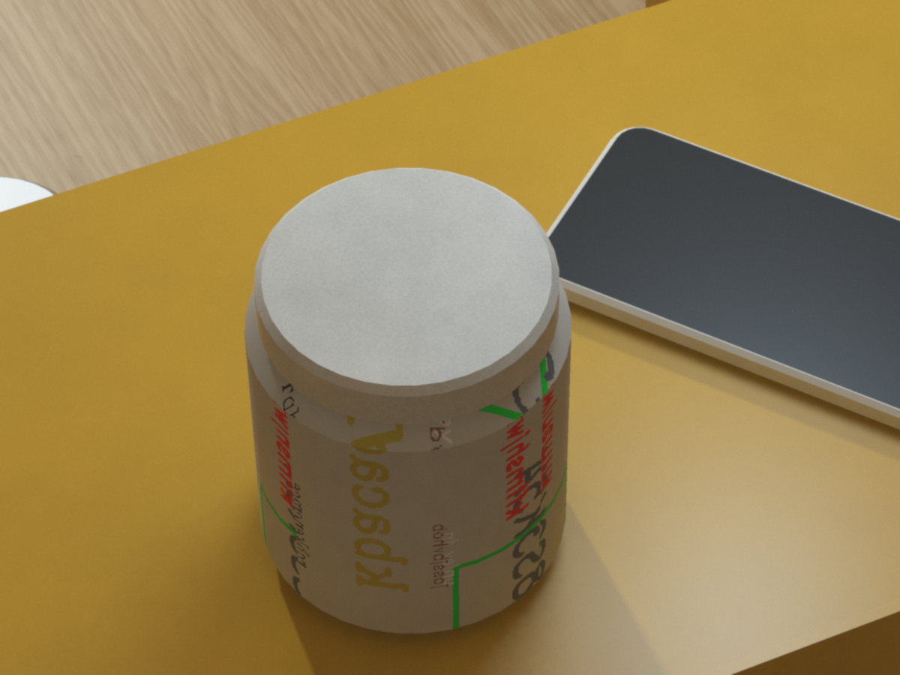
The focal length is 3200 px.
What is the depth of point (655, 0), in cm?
141.6
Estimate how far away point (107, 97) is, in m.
1.507
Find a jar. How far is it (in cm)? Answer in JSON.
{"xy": [409, 399], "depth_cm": 80.6}
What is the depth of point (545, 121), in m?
1.013
